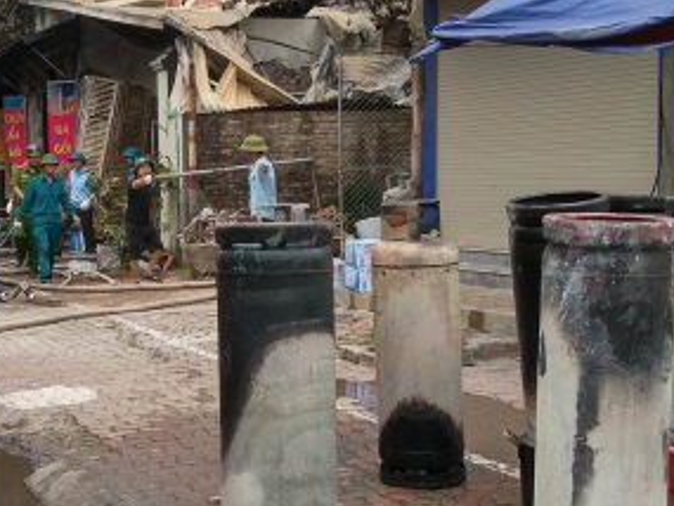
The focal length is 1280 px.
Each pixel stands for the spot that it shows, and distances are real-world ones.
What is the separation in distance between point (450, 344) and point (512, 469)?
1.07 m

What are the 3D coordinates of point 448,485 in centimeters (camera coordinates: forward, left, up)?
(652, -54, -116)

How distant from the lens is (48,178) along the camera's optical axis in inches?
634

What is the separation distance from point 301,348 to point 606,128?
25.2 feet

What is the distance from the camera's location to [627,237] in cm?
427

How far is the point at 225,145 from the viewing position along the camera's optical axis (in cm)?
1757

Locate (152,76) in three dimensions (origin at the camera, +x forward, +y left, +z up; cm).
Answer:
(2057, 300, 287)

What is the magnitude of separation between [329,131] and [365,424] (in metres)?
10.3

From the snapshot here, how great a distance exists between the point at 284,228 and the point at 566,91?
809 cm

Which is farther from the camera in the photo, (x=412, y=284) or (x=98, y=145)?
(x=98, y=145)

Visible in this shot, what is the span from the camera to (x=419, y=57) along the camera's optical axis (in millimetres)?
9874

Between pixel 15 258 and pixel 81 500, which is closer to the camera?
pixel 81 500

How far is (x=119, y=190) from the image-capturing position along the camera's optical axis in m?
19.0

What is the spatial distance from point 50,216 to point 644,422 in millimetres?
12923

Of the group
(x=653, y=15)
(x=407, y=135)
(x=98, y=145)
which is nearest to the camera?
(x=653, y=15)

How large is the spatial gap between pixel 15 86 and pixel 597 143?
1760 cm

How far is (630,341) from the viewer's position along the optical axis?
169 inches

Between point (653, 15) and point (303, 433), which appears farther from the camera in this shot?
point (653, 15)

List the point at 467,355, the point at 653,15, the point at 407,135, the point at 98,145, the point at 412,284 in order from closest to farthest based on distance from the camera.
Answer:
the point at 412,284 → the point at 653,15 → the point at 467,355 → the point at 407,135 → the point at 98,145

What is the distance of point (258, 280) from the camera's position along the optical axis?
175 inches

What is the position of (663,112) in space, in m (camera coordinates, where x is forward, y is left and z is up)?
(10.57, -2.54, 1.11)

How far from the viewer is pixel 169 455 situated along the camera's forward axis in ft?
24.3

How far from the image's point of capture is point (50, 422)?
27.6 ft
